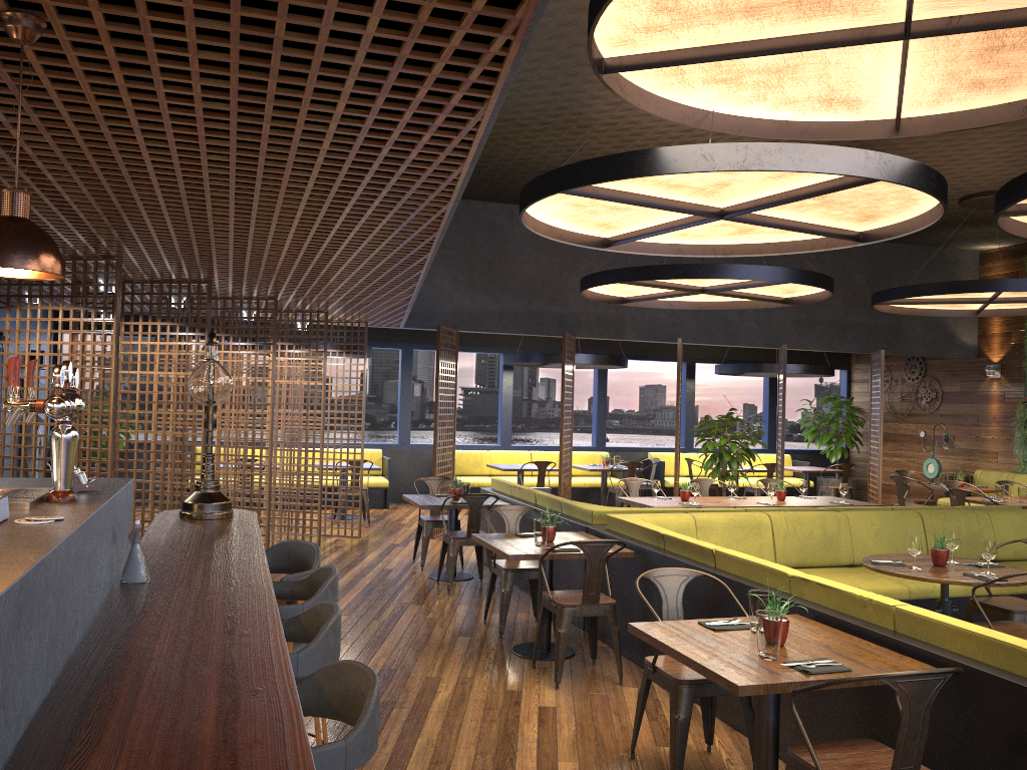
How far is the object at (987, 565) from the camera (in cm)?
581.9
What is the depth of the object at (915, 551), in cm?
563.7
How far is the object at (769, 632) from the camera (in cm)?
347.8
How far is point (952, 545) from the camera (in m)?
5.87
